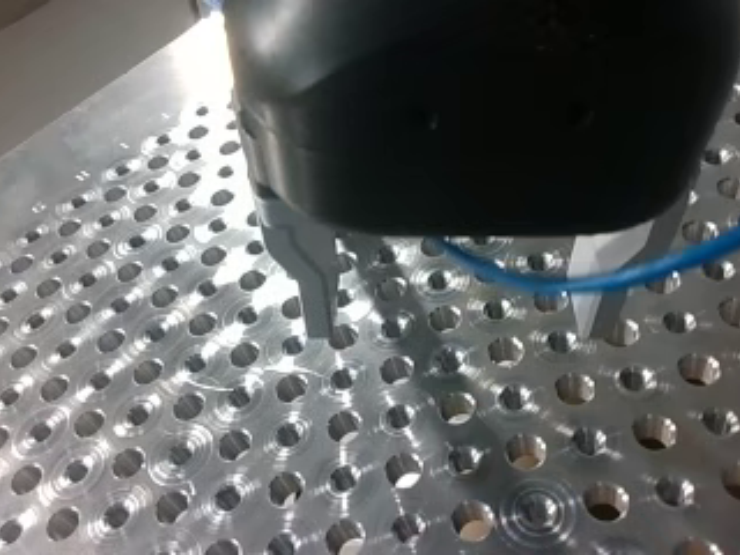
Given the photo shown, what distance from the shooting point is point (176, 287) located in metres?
0.222

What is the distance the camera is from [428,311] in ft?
0.628

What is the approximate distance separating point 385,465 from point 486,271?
2.40 inches

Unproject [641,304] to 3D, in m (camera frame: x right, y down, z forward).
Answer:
(0.069, 0.007, 0.176)

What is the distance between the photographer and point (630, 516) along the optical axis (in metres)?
0.142

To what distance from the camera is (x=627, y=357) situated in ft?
0.548

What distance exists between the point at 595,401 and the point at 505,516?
35 millimetres

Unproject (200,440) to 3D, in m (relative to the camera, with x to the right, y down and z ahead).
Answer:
(-0.044, 0.042, 0.182)

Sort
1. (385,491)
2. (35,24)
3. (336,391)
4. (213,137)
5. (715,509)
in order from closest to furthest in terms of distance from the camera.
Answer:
1. (715,509)
2. (385,491)
3. (336,391)
4. (213,137)
5. (35,24)

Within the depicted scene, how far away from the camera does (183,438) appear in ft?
0.601

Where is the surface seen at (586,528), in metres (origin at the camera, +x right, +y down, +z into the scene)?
(0.045, 0.052, 0.143)

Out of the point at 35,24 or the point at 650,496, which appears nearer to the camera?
the point at 650,496

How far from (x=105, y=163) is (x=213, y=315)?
4.11 inches

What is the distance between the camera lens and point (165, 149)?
27.6 cm

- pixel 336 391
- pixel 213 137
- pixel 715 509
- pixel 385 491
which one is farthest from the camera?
pixel 213 137

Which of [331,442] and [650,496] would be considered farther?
[331,442]

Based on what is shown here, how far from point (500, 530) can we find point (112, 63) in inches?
78.40

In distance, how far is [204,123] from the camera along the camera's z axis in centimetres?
28.1

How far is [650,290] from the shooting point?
0.180 m

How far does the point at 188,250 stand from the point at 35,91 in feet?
6.255

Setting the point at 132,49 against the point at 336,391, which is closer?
the point at 336,391

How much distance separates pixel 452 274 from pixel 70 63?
79.91 inches

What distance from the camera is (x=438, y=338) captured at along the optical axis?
184 mm
